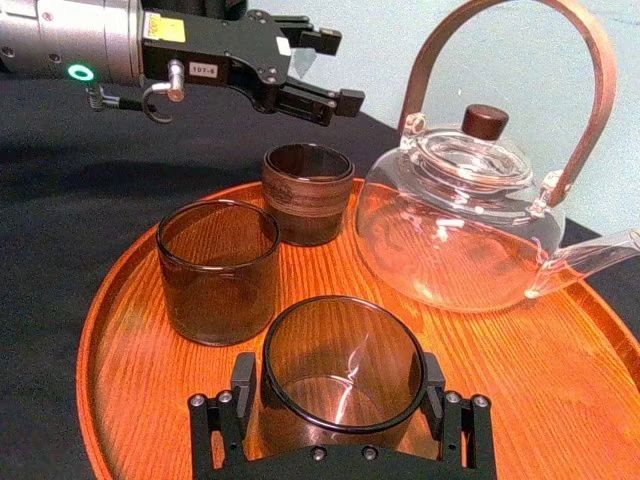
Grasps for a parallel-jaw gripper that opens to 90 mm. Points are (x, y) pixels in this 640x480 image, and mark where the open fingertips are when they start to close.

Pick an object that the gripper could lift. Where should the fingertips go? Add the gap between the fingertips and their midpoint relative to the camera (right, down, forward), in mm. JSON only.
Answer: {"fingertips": [[142, 276], [296, 263]], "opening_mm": 90, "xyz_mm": [-59, 14, 236]}

